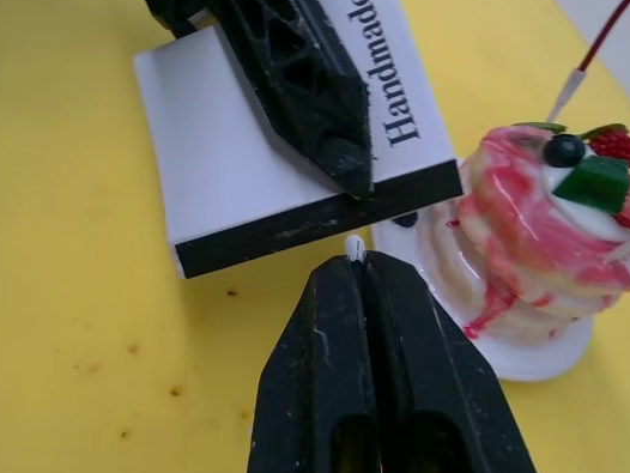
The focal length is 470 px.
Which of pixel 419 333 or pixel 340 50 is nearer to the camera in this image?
pixel 419 333

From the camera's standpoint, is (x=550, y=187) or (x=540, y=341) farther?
(x=540, y=341)

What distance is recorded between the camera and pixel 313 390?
6.2 centimetres

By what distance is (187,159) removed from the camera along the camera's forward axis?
0.139 meters

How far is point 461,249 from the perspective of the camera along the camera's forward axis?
0.643ft

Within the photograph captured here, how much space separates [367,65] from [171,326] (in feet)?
0.371

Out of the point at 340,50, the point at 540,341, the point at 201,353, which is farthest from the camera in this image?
the point at 540,341

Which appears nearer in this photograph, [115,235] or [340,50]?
[340,50]

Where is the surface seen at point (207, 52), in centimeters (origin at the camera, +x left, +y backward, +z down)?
(3.4, -14.3, -5.8)

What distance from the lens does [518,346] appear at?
20.4cm

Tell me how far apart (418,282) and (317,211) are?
5.9 cm

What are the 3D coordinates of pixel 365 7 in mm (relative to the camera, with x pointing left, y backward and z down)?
(-15, -136, -69)

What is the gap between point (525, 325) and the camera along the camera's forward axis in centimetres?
19.6

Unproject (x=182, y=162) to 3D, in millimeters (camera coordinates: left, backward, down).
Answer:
(40, -139, -22)

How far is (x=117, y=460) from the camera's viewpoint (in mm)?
145

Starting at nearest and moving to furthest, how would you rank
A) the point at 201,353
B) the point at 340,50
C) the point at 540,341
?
1. the point at 340,50
2. the point at 201,353
3. the point at 540,341

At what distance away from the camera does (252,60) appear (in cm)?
13.2

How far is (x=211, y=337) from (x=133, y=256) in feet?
0.142

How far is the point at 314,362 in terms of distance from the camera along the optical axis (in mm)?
65

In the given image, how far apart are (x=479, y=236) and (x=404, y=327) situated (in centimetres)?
12.7

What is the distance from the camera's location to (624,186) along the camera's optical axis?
0.530 ft

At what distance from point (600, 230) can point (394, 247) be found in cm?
8.2

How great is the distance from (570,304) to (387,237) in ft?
0.260
